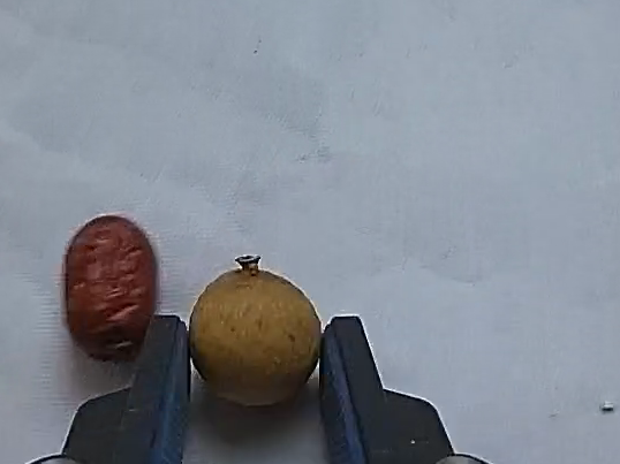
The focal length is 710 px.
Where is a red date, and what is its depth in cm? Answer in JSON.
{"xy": [110, 265], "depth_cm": 13.0}
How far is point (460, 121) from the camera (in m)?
0.153
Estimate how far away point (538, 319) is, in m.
0.126
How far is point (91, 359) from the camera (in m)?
0.137
